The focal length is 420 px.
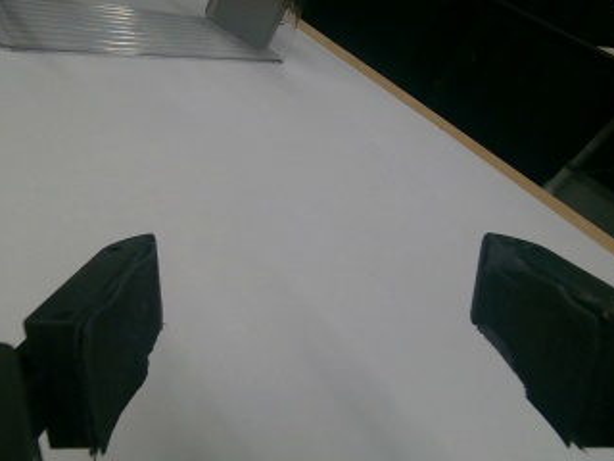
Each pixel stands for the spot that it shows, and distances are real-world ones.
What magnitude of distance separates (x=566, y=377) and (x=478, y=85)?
1.787 metres

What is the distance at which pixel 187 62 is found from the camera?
1.129 feet

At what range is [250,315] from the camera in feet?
0.598

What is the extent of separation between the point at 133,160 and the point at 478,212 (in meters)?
0.257

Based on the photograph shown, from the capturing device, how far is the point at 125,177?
0.216 meters

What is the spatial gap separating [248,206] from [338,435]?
0.422ft

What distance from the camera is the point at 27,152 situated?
0.663 feet

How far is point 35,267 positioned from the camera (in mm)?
159

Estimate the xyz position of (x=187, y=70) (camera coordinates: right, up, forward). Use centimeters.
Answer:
(-9.8, 13.0, 33.2)

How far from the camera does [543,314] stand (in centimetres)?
7.9

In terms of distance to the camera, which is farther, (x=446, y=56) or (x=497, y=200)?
(x=446, y=56)

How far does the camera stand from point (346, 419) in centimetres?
16.4

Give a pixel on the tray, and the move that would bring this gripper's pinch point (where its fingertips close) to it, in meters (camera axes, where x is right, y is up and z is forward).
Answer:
(112, 24), offset (-0.167, 0.182, 0.230)

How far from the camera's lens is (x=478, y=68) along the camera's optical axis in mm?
1552

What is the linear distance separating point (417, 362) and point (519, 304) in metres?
0.123

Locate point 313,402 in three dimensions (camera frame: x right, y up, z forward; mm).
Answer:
(2, -67, 163)

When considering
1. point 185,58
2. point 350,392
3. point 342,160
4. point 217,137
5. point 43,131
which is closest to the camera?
point 350,392

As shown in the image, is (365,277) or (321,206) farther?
(321,206)
